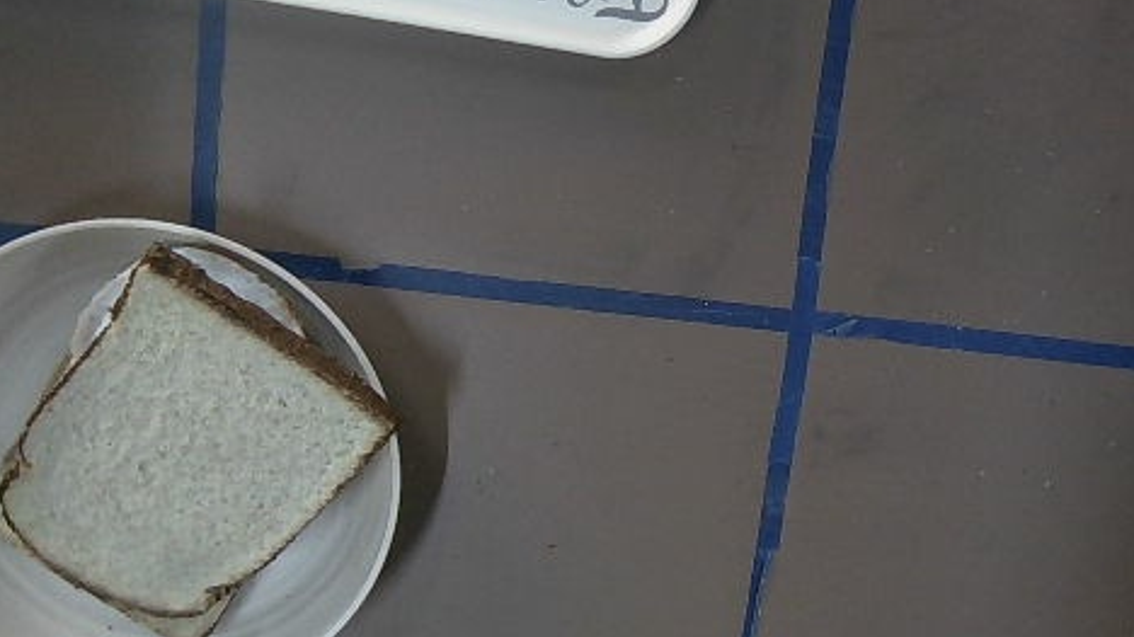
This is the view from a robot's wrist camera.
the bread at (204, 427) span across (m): 0.102
